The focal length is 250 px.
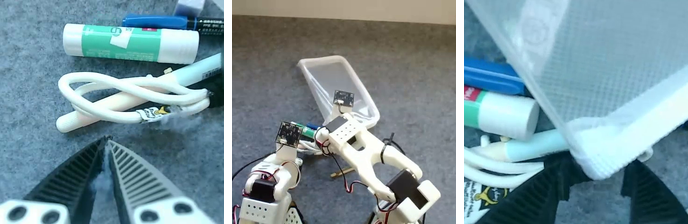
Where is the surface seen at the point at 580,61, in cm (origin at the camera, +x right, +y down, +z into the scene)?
(0.2, -2.1, 10.4)

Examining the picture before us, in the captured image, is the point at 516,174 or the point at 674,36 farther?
the point at 516,174

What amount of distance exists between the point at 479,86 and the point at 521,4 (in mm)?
38

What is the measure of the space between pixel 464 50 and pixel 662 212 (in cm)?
9.9

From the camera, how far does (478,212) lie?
12.2 cm

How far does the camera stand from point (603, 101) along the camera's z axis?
10.8 cm

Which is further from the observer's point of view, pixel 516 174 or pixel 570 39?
pixel 516 174

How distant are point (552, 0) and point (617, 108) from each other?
0.163 ft

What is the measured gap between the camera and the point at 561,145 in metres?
0.116

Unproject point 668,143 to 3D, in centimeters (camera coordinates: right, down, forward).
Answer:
(4.1, 1.4, 11.2)

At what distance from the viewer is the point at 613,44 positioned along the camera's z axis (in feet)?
0.330

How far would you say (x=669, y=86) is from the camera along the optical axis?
0.103 meters

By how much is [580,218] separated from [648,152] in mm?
51

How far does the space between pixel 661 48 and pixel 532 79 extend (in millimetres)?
54

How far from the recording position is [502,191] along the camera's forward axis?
0.124 meters

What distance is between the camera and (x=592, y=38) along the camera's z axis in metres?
0.101

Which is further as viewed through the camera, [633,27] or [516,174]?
[516,174]

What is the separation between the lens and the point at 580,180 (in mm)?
113

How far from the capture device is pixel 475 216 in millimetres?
121

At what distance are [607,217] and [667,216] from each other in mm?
50

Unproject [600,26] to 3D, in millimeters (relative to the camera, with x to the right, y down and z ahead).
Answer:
(10, -33, 99)
